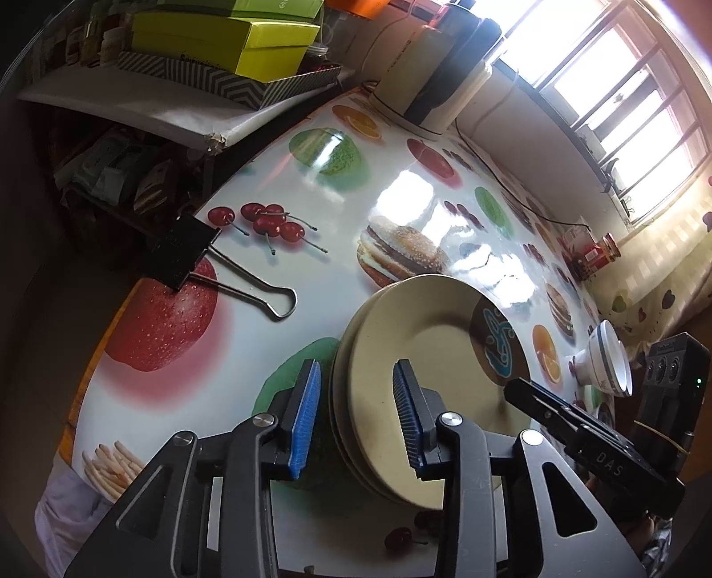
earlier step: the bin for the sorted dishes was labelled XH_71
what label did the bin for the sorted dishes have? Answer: the bin was labelled XH_71.
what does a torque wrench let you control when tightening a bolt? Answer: how much torque is applied
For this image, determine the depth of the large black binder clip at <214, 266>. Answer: 14.8 cm.
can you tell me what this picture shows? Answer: a black robot gripper reaches toward some beige plates on a table with a food-print cover, with a big binder clip, a kettle-like jug and a barred window around it.
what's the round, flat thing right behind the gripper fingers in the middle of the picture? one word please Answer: plate
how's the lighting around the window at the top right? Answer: very bright and overexposed
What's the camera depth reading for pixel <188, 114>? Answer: 19.2 cm.
